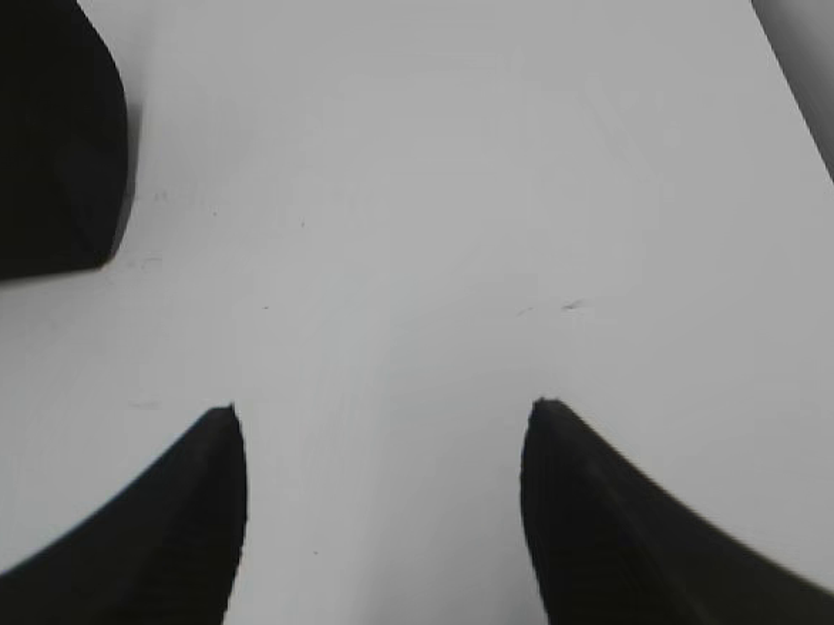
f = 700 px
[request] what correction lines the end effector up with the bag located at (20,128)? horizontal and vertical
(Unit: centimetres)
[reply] left: 17.5 and up: 1.4
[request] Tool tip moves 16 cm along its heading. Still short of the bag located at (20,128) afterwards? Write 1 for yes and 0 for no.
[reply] 1
